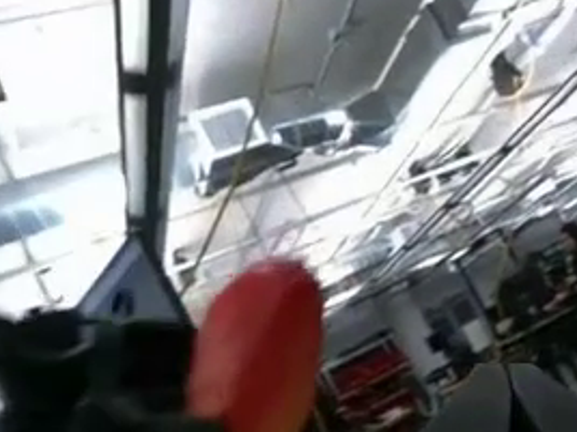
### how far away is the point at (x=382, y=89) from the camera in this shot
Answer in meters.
Roughly 5.089 m.

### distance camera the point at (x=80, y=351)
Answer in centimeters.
Roughly 47.6 cm.

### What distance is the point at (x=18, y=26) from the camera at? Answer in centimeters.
Roughly 338.1 cm.

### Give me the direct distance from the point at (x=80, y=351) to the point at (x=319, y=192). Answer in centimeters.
Roughly 513.7 cm.

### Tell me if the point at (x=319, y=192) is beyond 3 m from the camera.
Yep.

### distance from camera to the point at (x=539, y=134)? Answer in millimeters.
Roughly 5399 mm.

